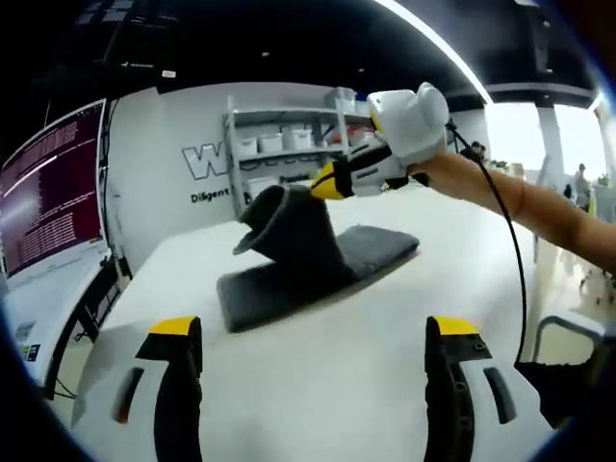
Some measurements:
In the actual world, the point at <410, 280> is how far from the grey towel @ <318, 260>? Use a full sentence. The 3D distance between the point at <410, 280> and the grey towel @ <318, 260> comes to 0.5 ft.
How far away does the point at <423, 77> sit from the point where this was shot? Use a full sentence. From the viewpoint of this photo, the point at <423, 77> is 9.2 ft away.
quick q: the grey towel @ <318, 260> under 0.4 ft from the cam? no
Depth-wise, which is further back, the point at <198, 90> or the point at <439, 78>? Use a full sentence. For the point at <198, 90> versus the point at <439, 78>, the deeper object is the point at <439, 78>.
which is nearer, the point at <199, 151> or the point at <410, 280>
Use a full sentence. Looking at the point at <199, 151> and the point at <410, 280>, the camera sits closer to the point at <410, 280>.
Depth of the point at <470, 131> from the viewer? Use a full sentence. The depth at the point at <470, 131> is 13.4 ft.
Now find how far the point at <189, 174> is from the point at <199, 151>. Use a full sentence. The segment joining the point at <199, 151> and the point at <189, 174> has a length of 1.1 ft.
